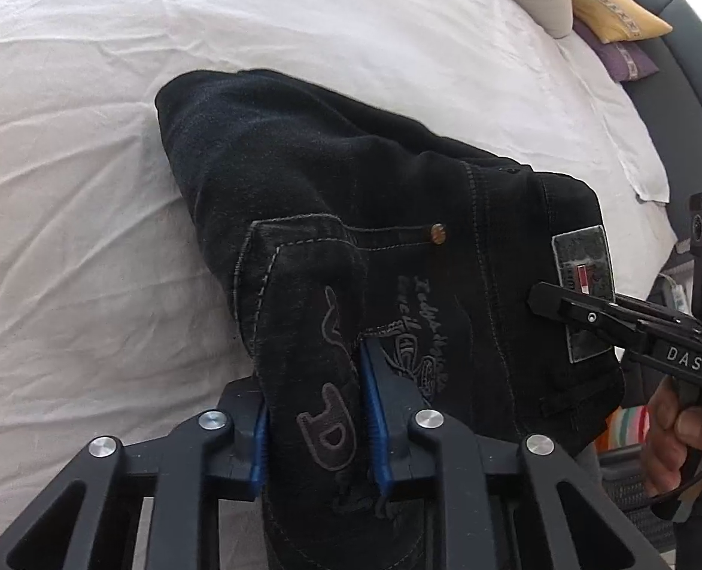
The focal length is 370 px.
Is point (x=296, y=286) less than 60 millimeters out from the lens?
No.
Please verify whether the lens is less than 800 millimeters from point (x=627, y=293).
Yes.
I want to know how far point (x=85, y=6) is from the camera.
Approximately 107 millimeters.
Where along the depth axis is point (x=543, y=139), counting from the camera?
Approximately 368 millimeters.
In terms of depth, which comes first from the camera: point (x=136, y=268) or point (x=403, y=80)?
Point (x=136, y=268).
